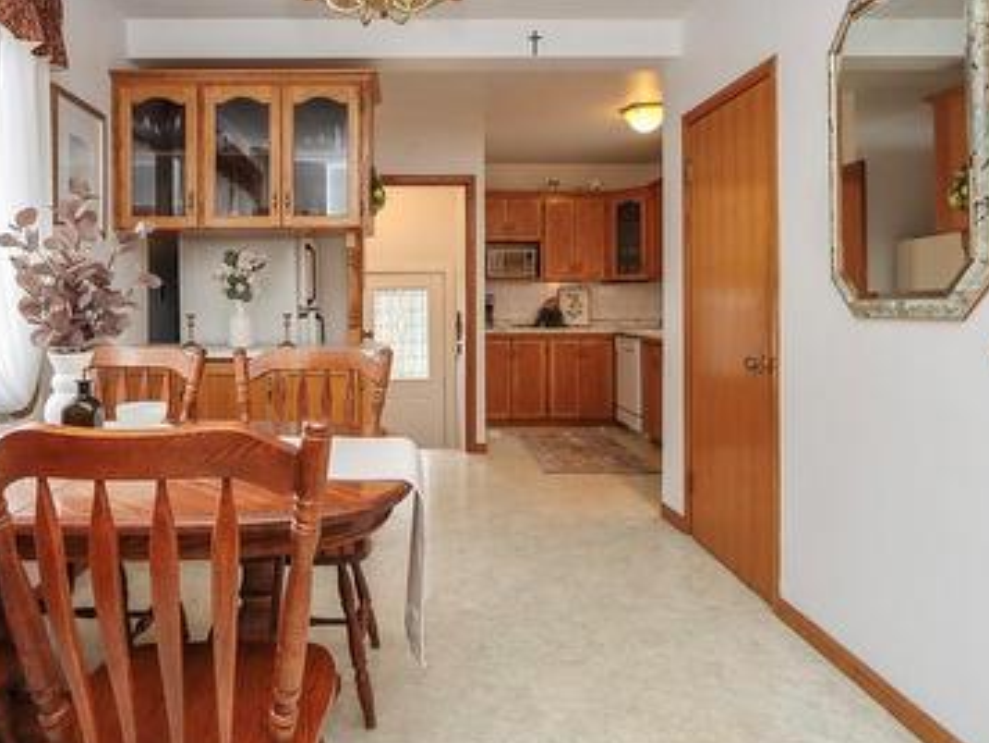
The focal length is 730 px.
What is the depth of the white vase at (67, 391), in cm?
175.5
